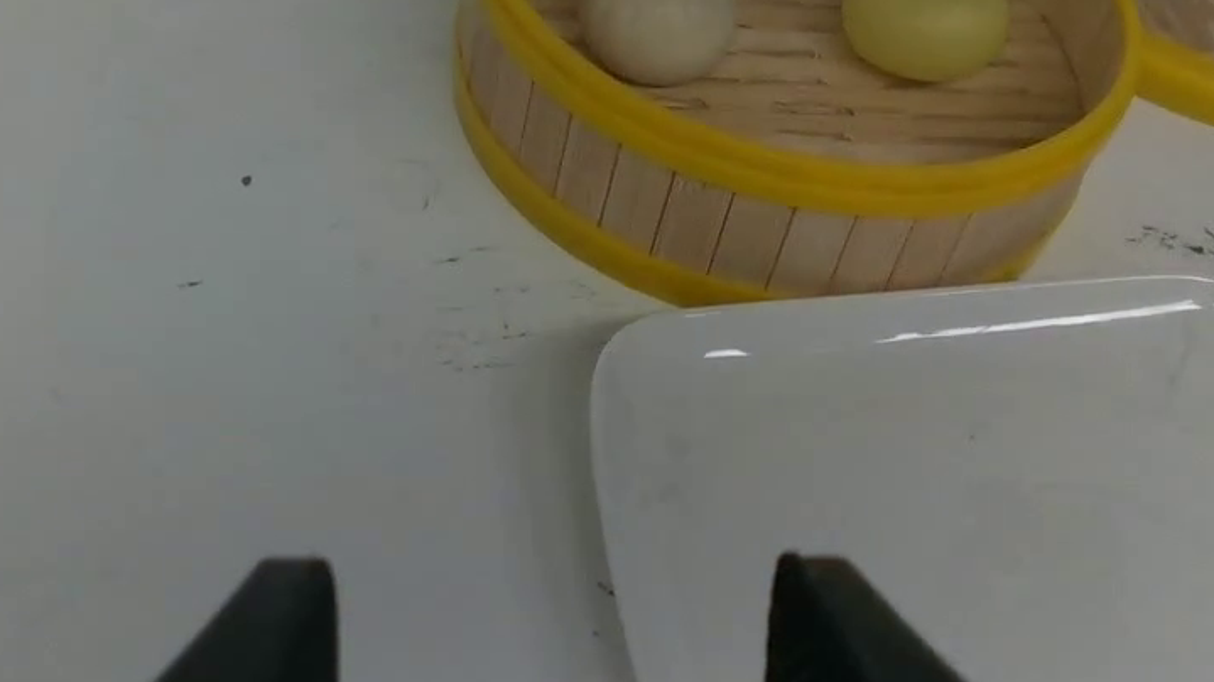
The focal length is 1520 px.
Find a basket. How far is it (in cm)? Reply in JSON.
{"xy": [762, 220], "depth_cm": 45.1}
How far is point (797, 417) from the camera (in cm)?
44.8
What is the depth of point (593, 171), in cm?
46.7
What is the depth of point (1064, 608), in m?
0.419
